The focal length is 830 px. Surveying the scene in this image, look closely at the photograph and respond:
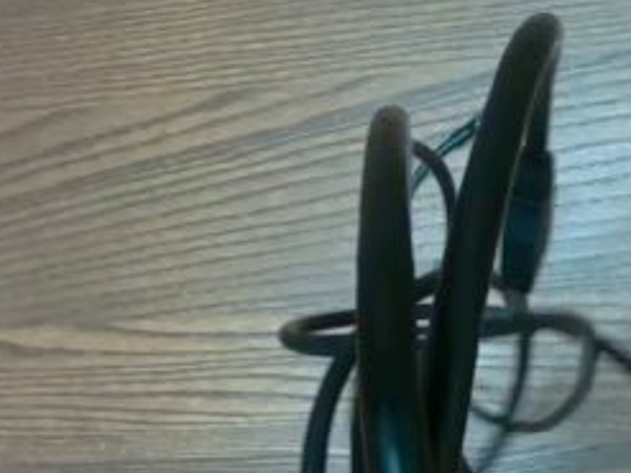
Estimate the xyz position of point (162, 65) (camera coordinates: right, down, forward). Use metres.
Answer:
(-0.082, -0.094, 0.472)

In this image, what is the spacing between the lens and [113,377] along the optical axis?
0.465 metres

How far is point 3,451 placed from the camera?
480mm

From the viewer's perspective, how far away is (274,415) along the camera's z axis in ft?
1.429

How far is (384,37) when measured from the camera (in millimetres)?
436

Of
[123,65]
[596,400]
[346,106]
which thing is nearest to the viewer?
[596,400]

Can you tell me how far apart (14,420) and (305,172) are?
210 mm

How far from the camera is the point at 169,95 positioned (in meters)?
0.469

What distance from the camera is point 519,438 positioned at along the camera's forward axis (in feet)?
1.302

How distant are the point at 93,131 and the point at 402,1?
185 millimetres

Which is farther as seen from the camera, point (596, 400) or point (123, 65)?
point (123, 65)

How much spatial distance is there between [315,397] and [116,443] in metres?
0.113

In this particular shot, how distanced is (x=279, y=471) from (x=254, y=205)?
5.44 inches

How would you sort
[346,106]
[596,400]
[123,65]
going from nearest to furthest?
[596,400] → [346,106] → [123,65]

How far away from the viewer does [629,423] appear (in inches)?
15.02

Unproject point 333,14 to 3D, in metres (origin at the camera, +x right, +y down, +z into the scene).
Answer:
(0.011, -0.118, 0.445)

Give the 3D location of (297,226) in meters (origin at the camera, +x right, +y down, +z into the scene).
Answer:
(-0.008, -0.005, 0.441)

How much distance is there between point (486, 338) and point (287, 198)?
0.127m

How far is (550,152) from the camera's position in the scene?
15.92 inches

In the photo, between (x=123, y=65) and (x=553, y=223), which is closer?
(x=553, y=223)

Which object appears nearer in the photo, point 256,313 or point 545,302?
point 545,302

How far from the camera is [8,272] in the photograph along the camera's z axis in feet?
1.604

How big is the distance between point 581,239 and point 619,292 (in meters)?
0.032
